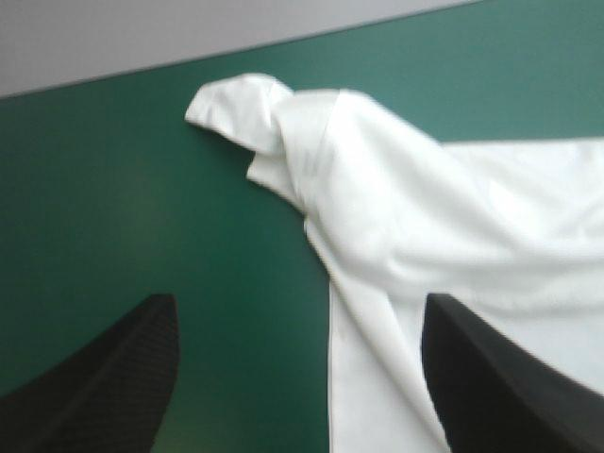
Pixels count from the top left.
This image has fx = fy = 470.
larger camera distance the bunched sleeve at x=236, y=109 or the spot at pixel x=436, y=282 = The bunched sleeve at x=236, y=109.
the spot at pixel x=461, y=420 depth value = 9.6cm.
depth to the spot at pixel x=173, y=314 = 11.5cm.
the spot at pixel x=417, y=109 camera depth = 36.3cm.
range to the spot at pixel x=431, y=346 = 11.1cm.
